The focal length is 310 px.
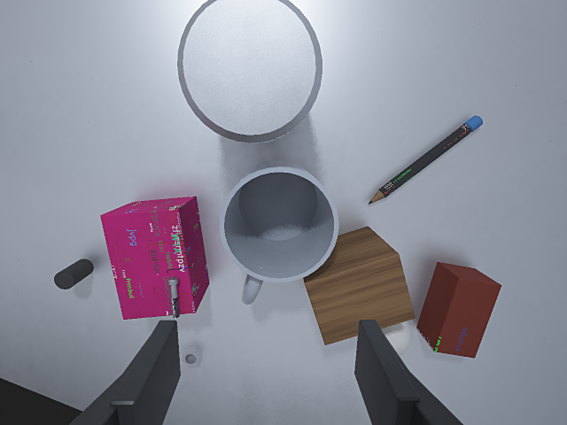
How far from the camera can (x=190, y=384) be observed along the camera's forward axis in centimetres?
32.3

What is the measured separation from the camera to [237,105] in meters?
0.16

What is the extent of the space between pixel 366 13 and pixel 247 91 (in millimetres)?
160

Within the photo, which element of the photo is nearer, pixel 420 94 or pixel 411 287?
pixel 420 94

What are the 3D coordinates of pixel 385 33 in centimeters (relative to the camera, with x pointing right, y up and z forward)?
(8.3, 14.6, 25.6)

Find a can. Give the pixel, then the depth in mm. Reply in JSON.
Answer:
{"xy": [250, 67], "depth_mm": 157}

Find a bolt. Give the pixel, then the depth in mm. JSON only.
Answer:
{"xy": [174, 296], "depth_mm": 235}

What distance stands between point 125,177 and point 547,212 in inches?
15.19

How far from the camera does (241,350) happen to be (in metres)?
0.32

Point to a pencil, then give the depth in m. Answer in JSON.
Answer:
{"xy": [428, 158], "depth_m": 0.269}

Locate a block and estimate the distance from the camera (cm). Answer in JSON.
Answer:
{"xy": [359, 286], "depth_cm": 22.1}

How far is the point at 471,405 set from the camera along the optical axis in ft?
1.11

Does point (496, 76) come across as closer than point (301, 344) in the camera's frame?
Yes

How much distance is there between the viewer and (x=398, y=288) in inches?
8.76

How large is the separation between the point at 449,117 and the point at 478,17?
79mm

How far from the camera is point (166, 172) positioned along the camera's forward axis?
0.28 metres

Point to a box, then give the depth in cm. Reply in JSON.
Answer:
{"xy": [156, 256], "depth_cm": 23.5}

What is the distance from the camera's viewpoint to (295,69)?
0.16 metres

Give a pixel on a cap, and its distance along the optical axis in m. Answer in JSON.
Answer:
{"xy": [73, 274], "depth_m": 0.266}

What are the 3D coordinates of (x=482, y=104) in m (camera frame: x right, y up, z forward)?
(0.170, 0.093, 0.270)

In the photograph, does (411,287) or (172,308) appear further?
(411,287)

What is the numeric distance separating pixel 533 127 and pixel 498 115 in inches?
1.35

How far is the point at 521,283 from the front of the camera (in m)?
0.31
